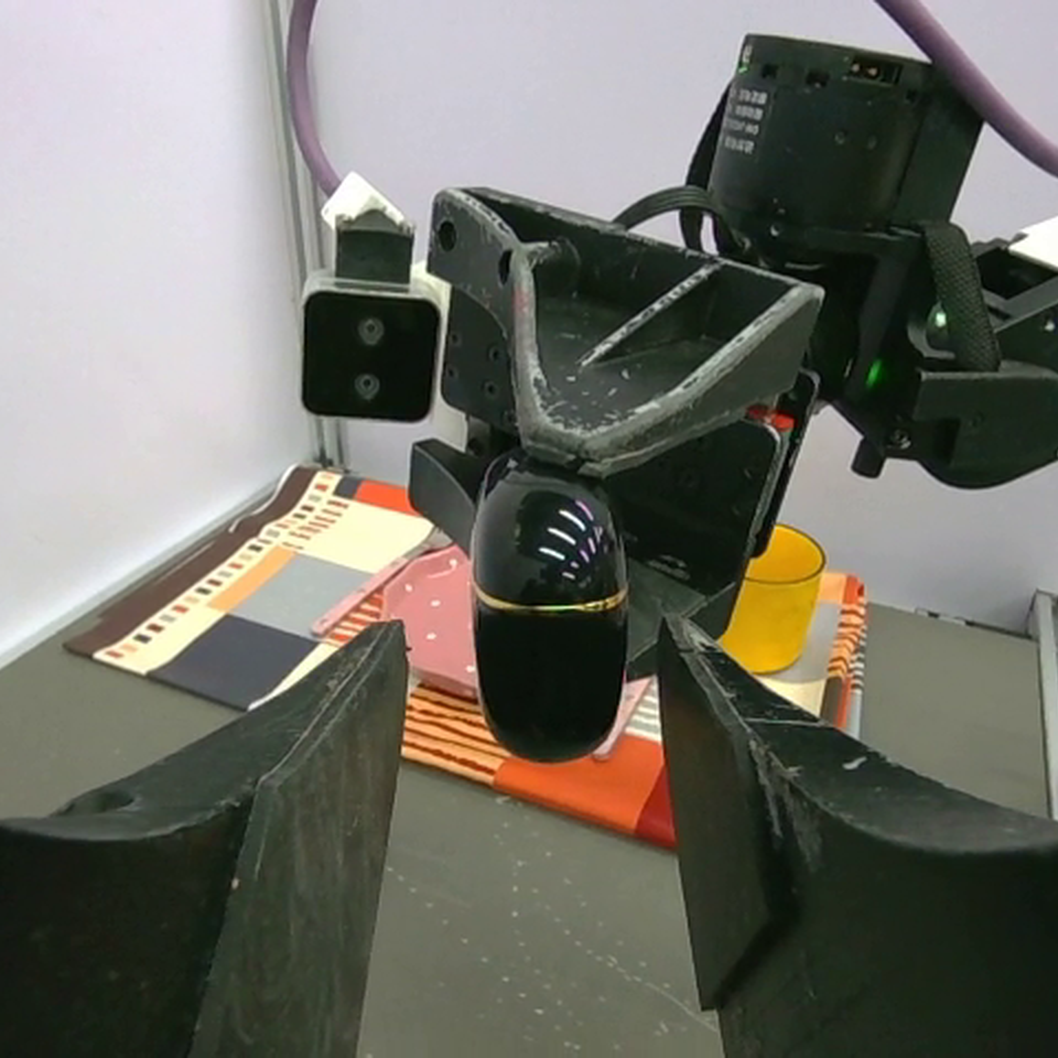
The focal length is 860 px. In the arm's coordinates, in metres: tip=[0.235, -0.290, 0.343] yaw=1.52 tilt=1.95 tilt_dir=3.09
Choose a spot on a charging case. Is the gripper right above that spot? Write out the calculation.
Charging case: at (554, 607)
Where the gripper would land: (528, 641)
Error right in the image ≈ 0.004 m
Error up in the image ≈ -0.023 m (measured in the arm's xy plane; from this camera angle, the point appears above the landing spot)
Image right, in the arm's axes = (cos(yaw), sin(yaw)) = (cos(1.52), sin(1.52)) = (0.051, 0.999)
Image up, in the arm's axes = (-sin(yaw), cos(yaw)) = (-0.999, 0.051)
Move = error right * image right + error up * image up = 0.004 * (0.051, 0.999) + (-0.023) * (-0.999, 0.051) = (0.023, 0.003) m
New position = tip + move = (0.235, -0.290) + (0.023, 0.003) = (0.258, -0.287) m
Distance to move = sqrt(0.023^2 + 0.003^2) = 0.023 m
Lined up (within 0.02 m)? 0.023 >= 0.02, so no
